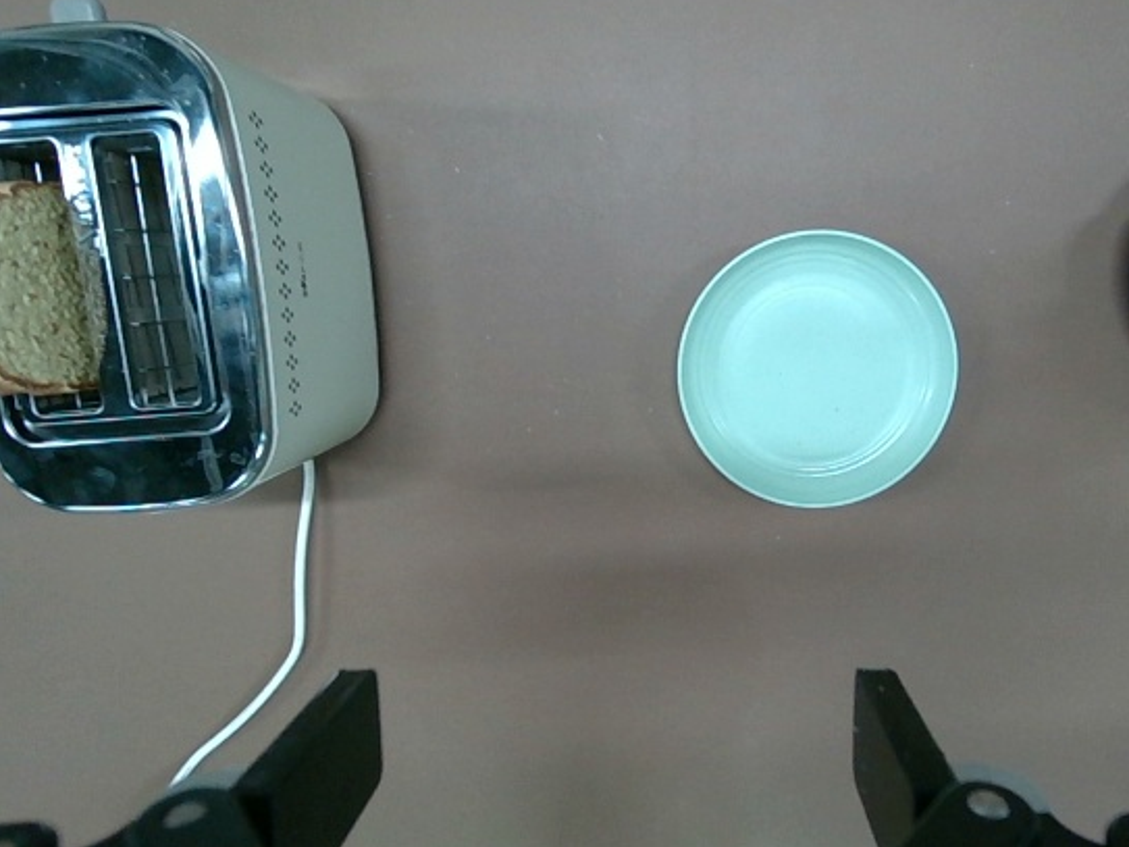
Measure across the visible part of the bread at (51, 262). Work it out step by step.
Actual size ≈ 10.9 cm
Opposite edges: (51, 184), (51, 394)
Apparent size = 394 − 184 = 210 px
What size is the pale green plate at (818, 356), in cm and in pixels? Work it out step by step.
Actual size ≈ 20.0 cm
Opposite edges: (678, 369), (957, 369)
Apparent size = 957 − 678 = 279 px
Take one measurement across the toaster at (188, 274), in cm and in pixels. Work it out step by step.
Actual size ≈ 23.8 cm
Opposite edges: (188, 40), (188, 504)
Apparent size = 504 − 40 = 464 px
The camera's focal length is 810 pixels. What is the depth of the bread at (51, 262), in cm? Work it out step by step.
Distance from the camera = focal length × actual size ÷ apparent size = 810 × 10.9 ÷ 210 = 42.0 cm
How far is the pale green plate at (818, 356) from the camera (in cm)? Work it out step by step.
Distance from the camera = focal length × actual size ÷ apparent size = 810 × 20.0 ÷ 279 = 58.1 cm
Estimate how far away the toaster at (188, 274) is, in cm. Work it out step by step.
Distance from the camera = focal length × actual size ÷ apparent size = 810 × 23.8 ÷ 464 = 41.5 cm
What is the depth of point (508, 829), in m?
0.650
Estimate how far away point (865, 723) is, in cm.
14.2
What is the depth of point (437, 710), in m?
0.636
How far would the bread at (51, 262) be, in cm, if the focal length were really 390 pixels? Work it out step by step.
Distance from the camera = focal length × actual size ÷ apparent size = 390 × 10.9 ÷ 210 = 20.2 cm
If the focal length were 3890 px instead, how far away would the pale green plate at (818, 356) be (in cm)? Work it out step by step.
Distance from the camera = focal length × actual size ÷ apparent size = 3890 × 20.0 ÷ 279 = 278.9 cm
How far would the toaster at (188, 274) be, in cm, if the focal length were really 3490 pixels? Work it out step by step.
Distance from the camera = focal length × actual size ÷ apparent size = 3490 × 23.8 ÷ 464 = 179.0 cm
